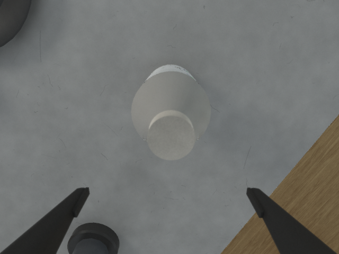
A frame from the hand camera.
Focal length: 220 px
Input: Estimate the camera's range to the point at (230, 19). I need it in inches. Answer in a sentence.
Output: Looking through the camera, the point at (230, 19) is about 11.3 inches away.
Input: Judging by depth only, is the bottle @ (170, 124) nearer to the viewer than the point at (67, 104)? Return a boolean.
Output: true
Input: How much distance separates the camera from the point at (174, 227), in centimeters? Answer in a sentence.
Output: The point at (174, 227) is at a depth of 39.7 centimeters.
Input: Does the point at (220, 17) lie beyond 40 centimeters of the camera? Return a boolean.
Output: false
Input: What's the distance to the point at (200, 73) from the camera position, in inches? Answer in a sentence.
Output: The range from the camera to the point at (200, 73) is 12.1 inches.
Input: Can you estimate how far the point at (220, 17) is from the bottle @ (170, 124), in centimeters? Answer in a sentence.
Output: Measured point to point, the bottle @ (170, 124) and the point at (220, 17) are 21.6 centimeters apart.
